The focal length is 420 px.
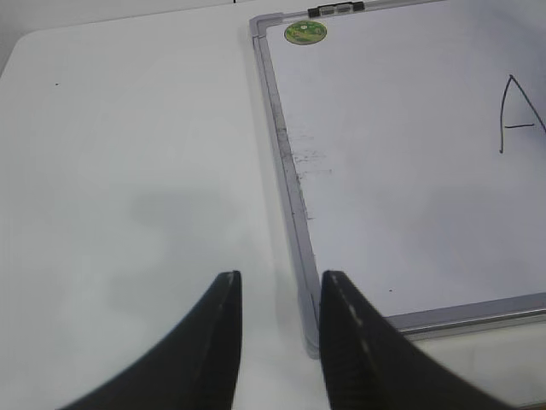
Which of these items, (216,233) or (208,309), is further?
(216,233)

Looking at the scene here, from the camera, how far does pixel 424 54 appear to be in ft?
1.578

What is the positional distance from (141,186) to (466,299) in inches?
11.60

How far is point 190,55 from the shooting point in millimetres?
530

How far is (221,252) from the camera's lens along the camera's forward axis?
0.352 metres

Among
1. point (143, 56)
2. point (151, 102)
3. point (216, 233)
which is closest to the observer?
point (216, 233)

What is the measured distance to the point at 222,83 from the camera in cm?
49.0

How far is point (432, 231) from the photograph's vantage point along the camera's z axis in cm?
34.1

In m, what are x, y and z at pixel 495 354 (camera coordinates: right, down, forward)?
(0.151, 0.111, 0.288)

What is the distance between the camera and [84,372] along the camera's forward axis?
300 millimetres

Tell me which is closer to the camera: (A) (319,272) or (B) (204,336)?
(B) (204,336)

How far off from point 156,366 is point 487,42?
530mm

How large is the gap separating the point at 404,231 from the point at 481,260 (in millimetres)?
59

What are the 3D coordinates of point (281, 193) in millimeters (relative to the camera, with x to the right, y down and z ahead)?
(8, 2, 380)

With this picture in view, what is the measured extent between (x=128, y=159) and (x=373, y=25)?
336 millimetres

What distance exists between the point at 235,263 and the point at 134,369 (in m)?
0.274

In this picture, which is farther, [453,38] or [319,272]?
[453,38]

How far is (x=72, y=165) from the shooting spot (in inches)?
16.81

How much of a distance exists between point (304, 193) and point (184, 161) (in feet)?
0.422

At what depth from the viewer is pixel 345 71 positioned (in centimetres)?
47.4

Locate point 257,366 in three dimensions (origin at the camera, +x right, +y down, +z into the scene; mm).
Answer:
(-11, 122, 294)

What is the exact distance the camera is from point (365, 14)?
1.770 feet

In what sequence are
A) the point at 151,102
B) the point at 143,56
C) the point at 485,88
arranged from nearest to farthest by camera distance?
the point at 485,88, the point at 151,102, the point at 143,56
